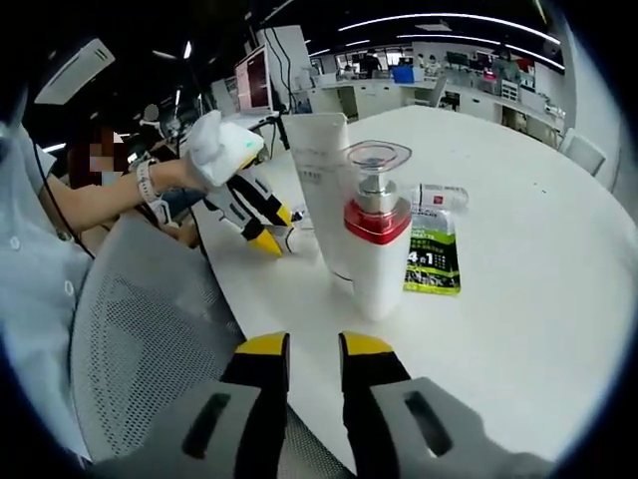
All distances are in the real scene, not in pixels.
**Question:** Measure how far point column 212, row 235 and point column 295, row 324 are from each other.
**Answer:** ~27.2 cm

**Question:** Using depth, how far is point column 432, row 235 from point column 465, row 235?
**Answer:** ~5.4 cm

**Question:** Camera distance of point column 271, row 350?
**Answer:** ~8.6 cm

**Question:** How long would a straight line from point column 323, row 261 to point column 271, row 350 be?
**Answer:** ~19.2 cm

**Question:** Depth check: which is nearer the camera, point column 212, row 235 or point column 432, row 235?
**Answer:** Point column 432, row 235

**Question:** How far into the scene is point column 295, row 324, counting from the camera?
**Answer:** ~21.8 cm

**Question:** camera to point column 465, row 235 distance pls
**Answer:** ~24.3 cm

